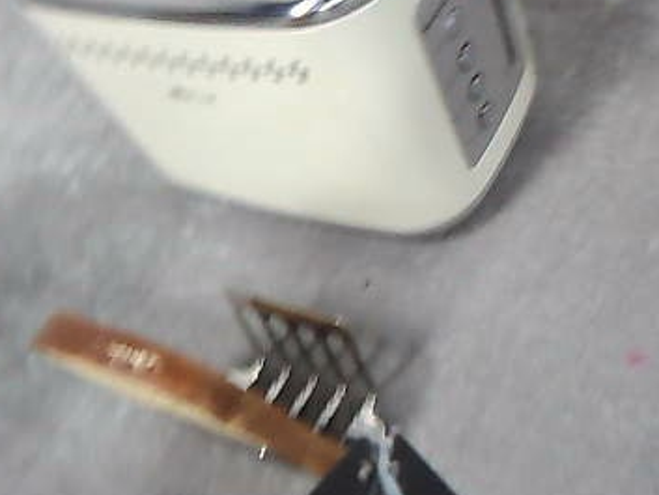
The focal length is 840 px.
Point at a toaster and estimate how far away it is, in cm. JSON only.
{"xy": [292, 75], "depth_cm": 38.1}
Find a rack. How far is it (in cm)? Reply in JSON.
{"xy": [295, 359], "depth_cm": 47.4}
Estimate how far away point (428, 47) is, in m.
0.381
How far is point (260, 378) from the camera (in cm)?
47.7
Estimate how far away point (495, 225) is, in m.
0.481
